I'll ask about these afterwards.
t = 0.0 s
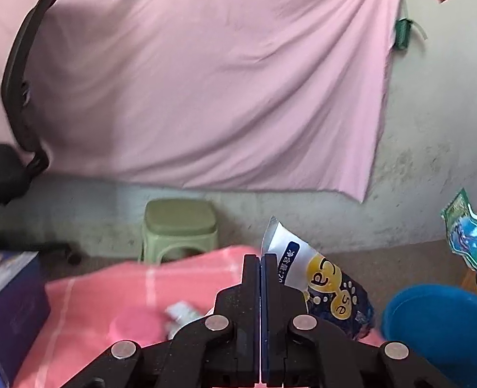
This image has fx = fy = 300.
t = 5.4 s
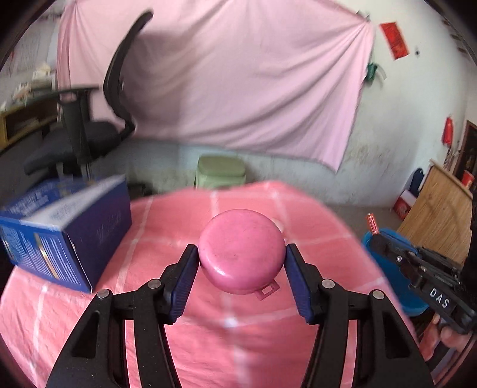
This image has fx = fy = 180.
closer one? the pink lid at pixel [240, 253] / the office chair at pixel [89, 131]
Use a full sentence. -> Depth-wise, of the pink lid at pixel [240, 253] and the office chair at pixel [89, 131], the nearer is the pink lid.
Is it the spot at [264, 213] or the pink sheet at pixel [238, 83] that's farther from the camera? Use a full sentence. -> Between the spot at [264, 213] and the pink sheet at pixel [238, 83], the more distant from the lens is the pink sheet at pixel [238, 83].
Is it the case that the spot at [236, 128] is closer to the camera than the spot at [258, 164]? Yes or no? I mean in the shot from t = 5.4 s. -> yes
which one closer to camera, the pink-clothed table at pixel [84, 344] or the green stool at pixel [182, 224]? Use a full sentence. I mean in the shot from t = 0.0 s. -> The pink-clothed table at pixel [84, 344] and the green stool at pixel [182, 224] differ in depth, and the closer of them is the pink-clothed table.
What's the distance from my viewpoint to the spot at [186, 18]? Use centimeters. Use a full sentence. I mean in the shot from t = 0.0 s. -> The distance between the camera and the spot at [186, 18] comes out to 84.4 centimeters.
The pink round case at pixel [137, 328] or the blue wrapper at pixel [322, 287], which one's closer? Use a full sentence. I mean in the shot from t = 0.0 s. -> Checking the blue wrapper at pixel [322, 287] against the pink round case at pixel [137, 328], the one with less depth is the blue wrapper.
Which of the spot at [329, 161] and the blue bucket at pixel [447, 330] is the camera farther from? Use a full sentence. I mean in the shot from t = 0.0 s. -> Seen from the camera, of the spot at [329, 161] and the blue bucket at pixel [447, 330] the further one is the spot at [329, 161].
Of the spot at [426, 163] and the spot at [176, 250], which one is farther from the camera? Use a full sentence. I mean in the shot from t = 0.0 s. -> Of the two, the spot at [176, 250] and the spot at [426, 163], the farther is the spot at [426, 163].
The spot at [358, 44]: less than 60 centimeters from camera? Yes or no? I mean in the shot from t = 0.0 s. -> no
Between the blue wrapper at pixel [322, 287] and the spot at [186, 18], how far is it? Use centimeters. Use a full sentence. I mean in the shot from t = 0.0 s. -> The estimated distance from the blue wrapper at pixel [322, 287] to the spot at [186, 18] is 96.6 centimeters.
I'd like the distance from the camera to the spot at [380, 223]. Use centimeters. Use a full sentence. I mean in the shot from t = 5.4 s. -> From where the picture was taken, the spot at [380, 223] is about 127.1 centimeters away.
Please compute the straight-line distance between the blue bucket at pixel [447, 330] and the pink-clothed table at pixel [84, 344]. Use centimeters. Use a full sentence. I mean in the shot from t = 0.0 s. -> The Euclidean distance from the blue bucket at pixel [447, 330] to the pink-clothed table at pixel [84, 344] measures 58.6 centimeters.
